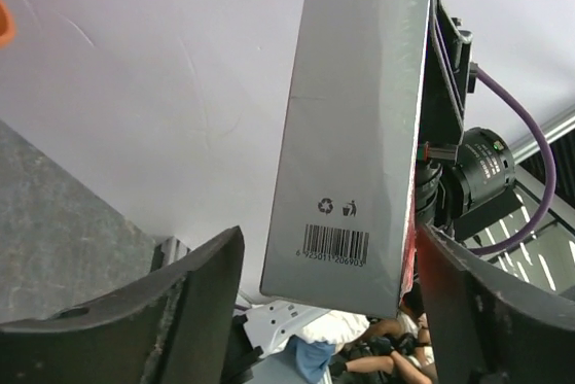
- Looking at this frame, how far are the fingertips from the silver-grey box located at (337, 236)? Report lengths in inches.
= 1.7
